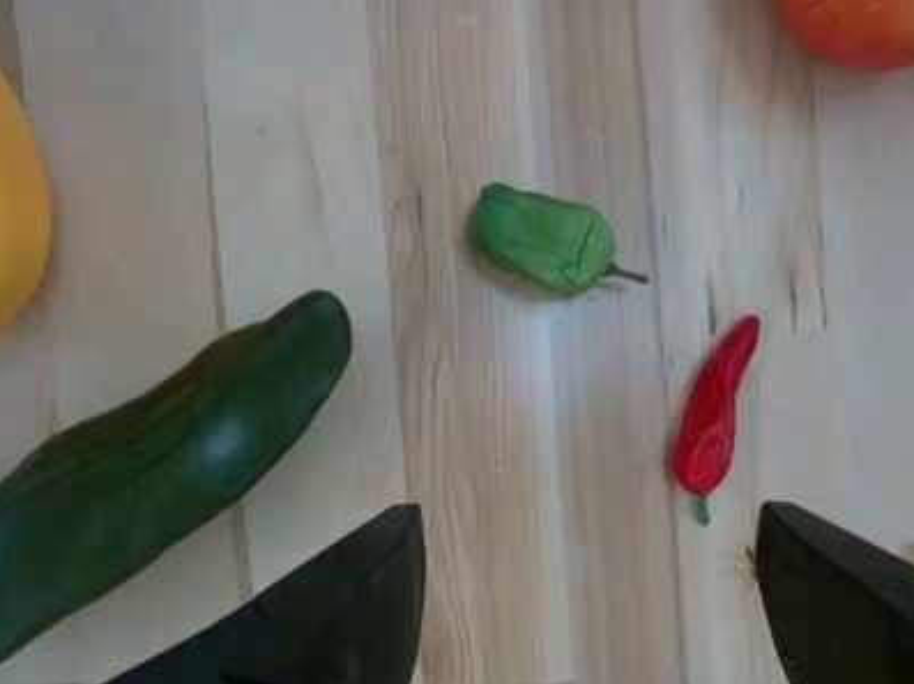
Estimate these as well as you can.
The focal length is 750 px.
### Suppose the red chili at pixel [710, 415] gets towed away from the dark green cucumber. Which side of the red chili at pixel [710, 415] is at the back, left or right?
left

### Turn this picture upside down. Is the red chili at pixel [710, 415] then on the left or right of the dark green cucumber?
left

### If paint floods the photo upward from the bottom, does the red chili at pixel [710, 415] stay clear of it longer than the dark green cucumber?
yes

